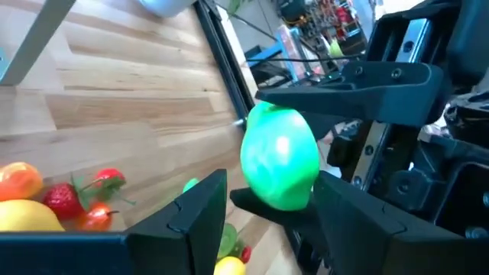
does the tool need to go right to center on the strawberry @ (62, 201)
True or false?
False.
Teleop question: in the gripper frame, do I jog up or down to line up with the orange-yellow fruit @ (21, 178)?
Down.
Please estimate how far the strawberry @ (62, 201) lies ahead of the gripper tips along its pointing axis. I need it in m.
0.075 meters.
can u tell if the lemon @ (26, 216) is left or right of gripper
Left.
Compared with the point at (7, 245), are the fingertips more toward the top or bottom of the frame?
Top.
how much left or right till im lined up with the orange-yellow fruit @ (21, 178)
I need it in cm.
Left: 18.1 centimeters.
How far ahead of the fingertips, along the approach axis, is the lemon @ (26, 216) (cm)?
4.6 centimeters.
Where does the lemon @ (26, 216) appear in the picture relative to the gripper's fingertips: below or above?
Below.
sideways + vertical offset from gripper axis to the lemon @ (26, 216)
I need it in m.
Left: 0.164 meters, down: 0.054 meters.
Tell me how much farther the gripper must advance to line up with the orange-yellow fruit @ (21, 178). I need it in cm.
6.7 centimeters.
